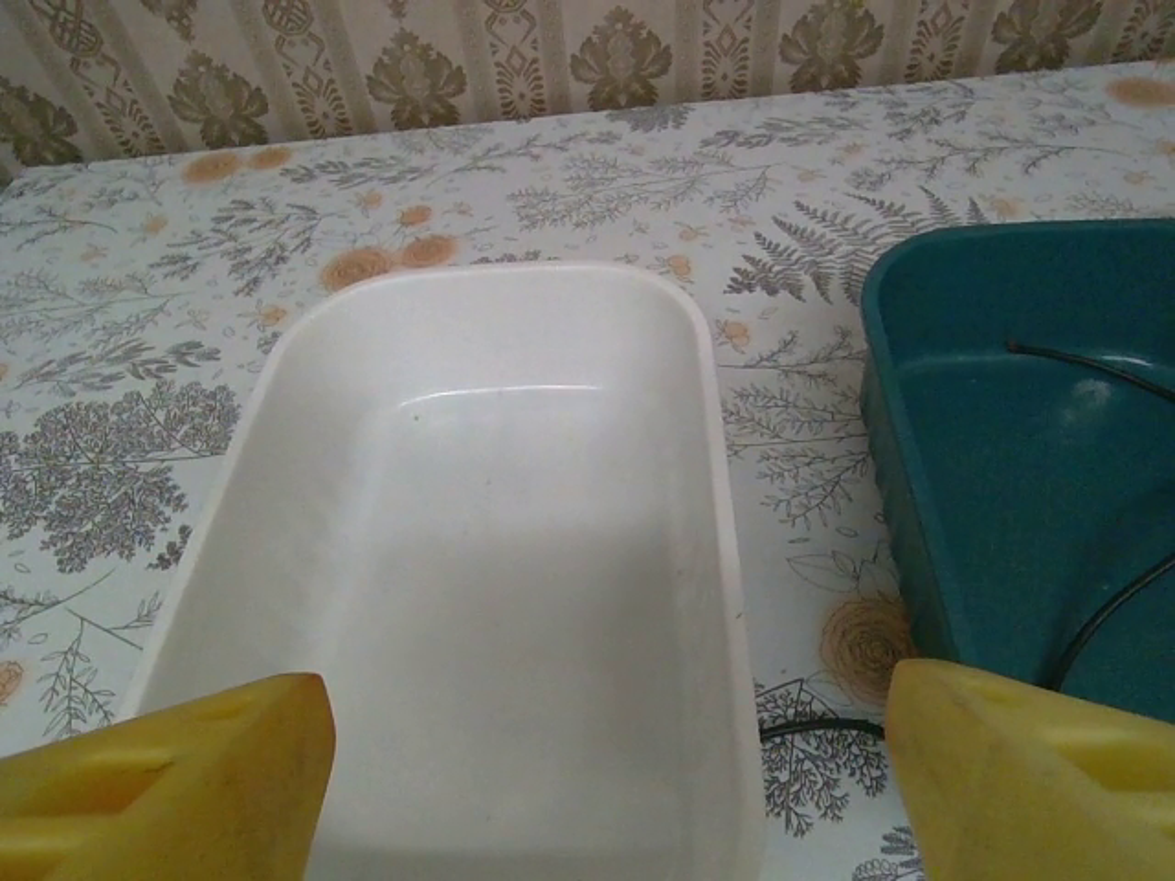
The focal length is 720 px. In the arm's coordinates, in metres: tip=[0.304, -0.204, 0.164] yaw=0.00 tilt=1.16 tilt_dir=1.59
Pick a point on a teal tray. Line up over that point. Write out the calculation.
Teal tray: pixel (1029, 459)
Going straight down, the gripper lands: below the image
Gap right in the image ≈ 0.165 m
Gap up in the image ≈ 0.142 m
Image right, in the arm's axes = (cos(yaw), sin(yaw)) = (cos(0.00), sin(0.00)) = (1.000, 0.000)
Image up, in the arm's axes = (-sin(yaw), cos(yaw)) = (0.000, 1.000)
Move = gap right * image right + gap up * image up = 0.165 * (1.000, 0.000) + 0.142 * (0.000, 1.000) = (0.165, 0.142) m
Goal = tip + move = (0.304, -0.204) + (0.165, 0.142) = (0.469, -0.062) m
Distance to move = sqrt(0.165^2 + 0.142^2) = 0.218 m
Already lined up (within 0.02 m)? 0.218 >= 0.02, so no
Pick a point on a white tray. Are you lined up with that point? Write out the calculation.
White tray: pixel (496, 551)
Going straight down, the gripper lands: below the image
Gap right in the image ≈ -0.046 m
Gap up in the image ≈ 0.113 m
Image right, in the arm's axes = (cos(yaw), sin(yaw)) = (cos(0.00), sin(0.00)) = (1.000, 0.000)
Image up, in the arm's axes = (-sin(yaw), cos(yaw)) = (0.000, 1.000)
Move = gap right * image right + gap up * image up = -0.046 * (1.000, 0.000) + 0.113 * (0.000, 1.000) = (-0.046, 0.113) m
Goal = tip + move = (0.304, -0.204) + (-0.046, 0.113) = (0.258, -0.091) m
Distance to move = sqrt((-0.046)^2 + 0.113^2) = 0.122 m
Lined up (within 0.02 m)? 0.122 >= 0.02, so no
